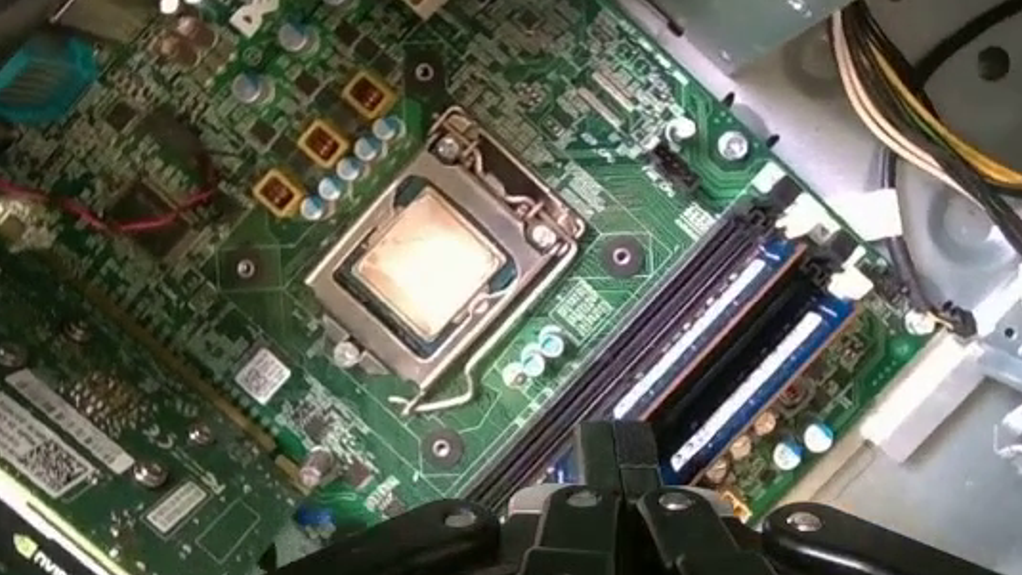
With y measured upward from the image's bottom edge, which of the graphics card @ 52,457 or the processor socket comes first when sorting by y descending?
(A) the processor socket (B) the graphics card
A
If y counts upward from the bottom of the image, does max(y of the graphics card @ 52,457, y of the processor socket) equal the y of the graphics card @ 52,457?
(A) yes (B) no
B
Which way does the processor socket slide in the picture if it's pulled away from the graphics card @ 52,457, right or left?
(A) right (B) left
A
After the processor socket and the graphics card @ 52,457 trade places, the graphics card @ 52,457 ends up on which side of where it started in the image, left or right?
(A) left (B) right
B
